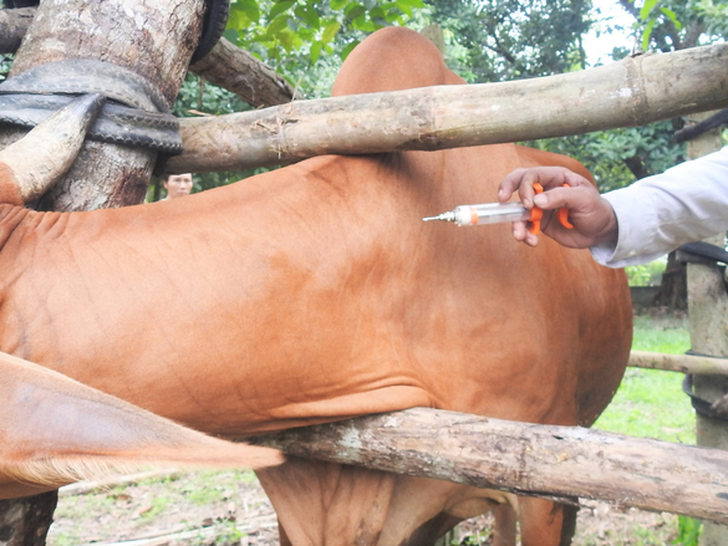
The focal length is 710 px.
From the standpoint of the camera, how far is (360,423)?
68.4 inches

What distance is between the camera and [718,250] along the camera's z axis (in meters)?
3.59

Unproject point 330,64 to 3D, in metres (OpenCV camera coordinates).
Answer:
(-0.45, -2.81, 9.55)

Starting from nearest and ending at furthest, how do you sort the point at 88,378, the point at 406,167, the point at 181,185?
the point at 88,378 → the point at 406,167 → the point at 181,185

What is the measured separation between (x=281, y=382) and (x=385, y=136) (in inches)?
25.3

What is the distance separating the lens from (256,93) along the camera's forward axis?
321 cm

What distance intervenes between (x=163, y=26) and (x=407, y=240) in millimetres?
902

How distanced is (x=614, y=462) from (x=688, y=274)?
2715 millimetres

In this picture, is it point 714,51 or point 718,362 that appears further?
point 718,362

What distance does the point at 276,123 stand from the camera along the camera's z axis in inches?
75.3

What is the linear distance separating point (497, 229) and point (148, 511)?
3.12 meters

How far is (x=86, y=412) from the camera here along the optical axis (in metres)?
1.03

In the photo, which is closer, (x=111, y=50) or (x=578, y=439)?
(x=578, y=439)

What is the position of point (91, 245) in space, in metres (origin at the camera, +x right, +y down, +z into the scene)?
(-0.56, -0.06, 1.47)

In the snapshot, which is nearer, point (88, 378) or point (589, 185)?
point (88, 378)

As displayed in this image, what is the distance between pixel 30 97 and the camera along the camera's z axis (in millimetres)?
1685

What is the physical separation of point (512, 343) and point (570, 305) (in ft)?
1.32

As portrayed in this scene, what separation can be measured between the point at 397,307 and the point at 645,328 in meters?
9.44

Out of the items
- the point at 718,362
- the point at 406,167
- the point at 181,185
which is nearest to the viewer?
the point at 406,167

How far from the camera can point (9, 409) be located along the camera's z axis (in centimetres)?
105

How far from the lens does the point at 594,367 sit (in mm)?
2680

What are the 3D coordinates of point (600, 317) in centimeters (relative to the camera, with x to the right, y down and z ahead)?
(90, 17, 266)

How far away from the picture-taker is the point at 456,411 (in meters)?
1.87
